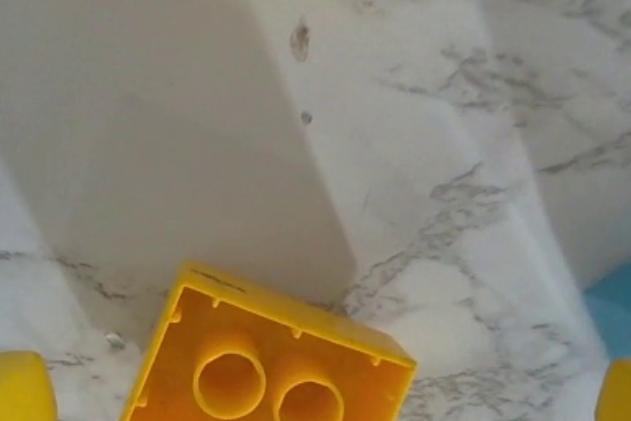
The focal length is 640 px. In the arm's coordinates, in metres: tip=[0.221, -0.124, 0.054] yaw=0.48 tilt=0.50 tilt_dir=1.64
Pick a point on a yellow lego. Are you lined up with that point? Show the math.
Yellow lego: pixel (264, 411)
Going straight down, the gripper lands at: (296, 339)
Gap right in the image: about -0.005 m
Gap up in the image: about -0.016 m
Image right, in the arm's axes = (cos(yaw), sin(yaw)) = (cos(0.48), sin(0.48)) = (0.887, 0.462)
Image up, in the arm's axes = (-sin(yaw), cos(yaw)) = (-0.462, 0.887)
Move = gap right * image right + gap up * image up = -0.005 * (0.887, 0.462) + (-0.016) * (-0.462, 0.887) = (0.003, -0.017) m
Goal = tip + move = (0.221, -0.124) + (0.003, -0.017) = (0.224, -0.141) m
Length of the move = sqrt(0.003^2 + (-0.017)^2) = 0.017 m
Lined up (within 0.02 m)? 0.017 < 0.02, so yes
